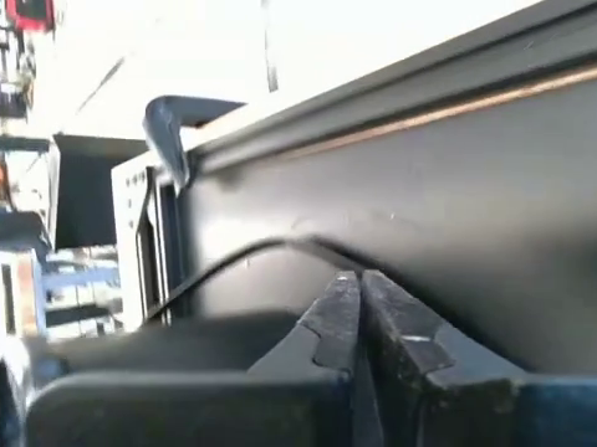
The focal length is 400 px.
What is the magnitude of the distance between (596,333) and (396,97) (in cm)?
11.0

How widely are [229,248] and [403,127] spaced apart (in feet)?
0.545

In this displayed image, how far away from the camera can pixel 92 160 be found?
221.4cm

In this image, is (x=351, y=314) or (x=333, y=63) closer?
(x=351, y=314)

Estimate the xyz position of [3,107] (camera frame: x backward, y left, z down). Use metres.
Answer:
(-4.249, 2.991, -1.182)

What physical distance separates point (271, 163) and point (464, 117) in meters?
0.126

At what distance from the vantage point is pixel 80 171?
217.9 centimetres

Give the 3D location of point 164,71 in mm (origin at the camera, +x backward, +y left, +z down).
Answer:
(-2071, 672, -771)

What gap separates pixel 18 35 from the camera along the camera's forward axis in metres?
4.287

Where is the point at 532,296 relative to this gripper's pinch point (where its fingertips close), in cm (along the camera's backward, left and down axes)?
(-2.6, -6.4, 0.7)

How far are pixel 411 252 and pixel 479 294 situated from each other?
0.112ft

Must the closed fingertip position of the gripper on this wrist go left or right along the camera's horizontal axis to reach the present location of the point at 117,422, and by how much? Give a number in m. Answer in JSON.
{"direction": "left", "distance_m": 0.033}

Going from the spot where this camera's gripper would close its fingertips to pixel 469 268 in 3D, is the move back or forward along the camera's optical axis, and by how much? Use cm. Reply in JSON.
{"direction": "forward", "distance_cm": 4.4}

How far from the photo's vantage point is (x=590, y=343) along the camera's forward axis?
122mm

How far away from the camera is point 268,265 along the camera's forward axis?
257 mm

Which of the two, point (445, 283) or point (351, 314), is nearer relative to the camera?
point (351, 314)

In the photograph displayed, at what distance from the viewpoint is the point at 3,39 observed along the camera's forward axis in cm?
423.4

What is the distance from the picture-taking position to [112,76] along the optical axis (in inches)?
107.97

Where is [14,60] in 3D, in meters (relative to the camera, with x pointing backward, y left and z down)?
(-4.323, 2.933, -1.695)

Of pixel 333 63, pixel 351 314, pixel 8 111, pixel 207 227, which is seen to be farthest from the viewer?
pixel 8 111

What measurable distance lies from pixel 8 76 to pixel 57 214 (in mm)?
3176

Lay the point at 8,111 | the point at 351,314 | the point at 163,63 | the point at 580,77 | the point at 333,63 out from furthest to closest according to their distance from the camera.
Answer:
1. the point at 8,111
2. the point at 163,63
3. the point at 333,63
4. the point at 580,77
5. the point at 351,314

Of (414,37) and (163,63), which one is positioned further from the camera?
(163,63)

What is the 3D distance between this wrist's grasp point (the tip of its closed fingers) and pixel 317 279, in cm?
11.4

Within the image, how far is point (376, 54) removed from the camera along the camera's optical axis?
0.158 meters

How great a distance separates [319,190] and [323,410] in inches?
7.27

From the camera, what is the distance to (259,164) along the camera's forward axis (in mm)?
258
